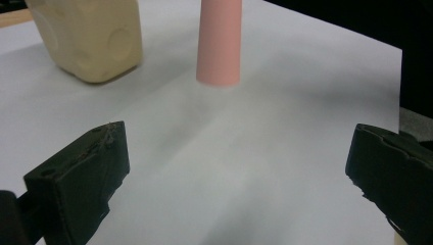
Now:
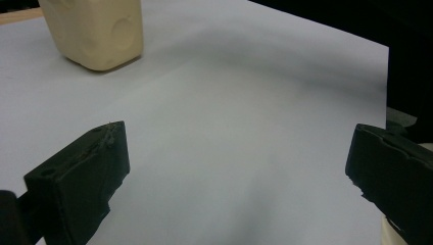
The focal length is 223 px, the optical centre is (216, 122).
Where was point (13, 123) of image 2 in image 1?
[2, 144]
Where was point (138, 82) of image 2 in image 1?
[136, 94]
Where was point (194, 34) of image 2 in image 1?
[196, 37]
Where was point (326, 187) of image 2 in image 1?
[334, 217]
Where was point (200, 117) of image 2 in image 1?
[201, 136]
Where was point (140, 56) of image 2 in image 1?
[138, 65]
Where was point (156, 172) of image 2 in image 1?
[153, 201]
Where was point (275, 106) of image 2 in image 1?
[280, 121]
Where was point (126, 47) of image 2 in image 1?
[123, 57]
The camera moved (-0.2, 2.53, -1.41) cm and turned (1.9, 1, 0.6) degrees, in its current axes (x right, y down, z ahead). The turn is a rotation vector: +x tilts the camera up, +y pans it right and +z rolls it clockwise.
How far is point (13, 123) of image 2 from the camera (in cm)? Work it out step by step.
In image 1: (2, 144)
Lens distortion: small
With the camera's turn undone = (2, 144) rotated by (-1.9, -1, -0.6) degrees = (-6, 154)
Shift in y = 154 - 123 = 31 px
Pixels from centre = 154 - 122 = 32 px
Depth = (focal length · move down - pixels from centre · move ahead) / shift = (223 · 2.53 - 32 · (-1.41)) / 31 = (564.19 - (-45.12)) / 31 = 609.31 / 31 = 19.7 cm
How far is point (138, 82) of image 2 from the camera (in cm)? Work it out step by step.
In image 1: (136, 94)
Lens distortion: small
With the camera's turn undone = (136, 94) rotated by (-1.9, -1, -0.6) degrees = (132, 102)
Shift in y = 102 - 82 = 20 px
Pixels from centre = 102 - 122 = -20 px
Depth = (focal length · move down - pixels from centre · move ahead) / shift = (223 · 2.53 - (-20) · (-1.41)) / 20 = (564.19 - 28.2) / 20 = 535.99 / 20 = 26.8 cm
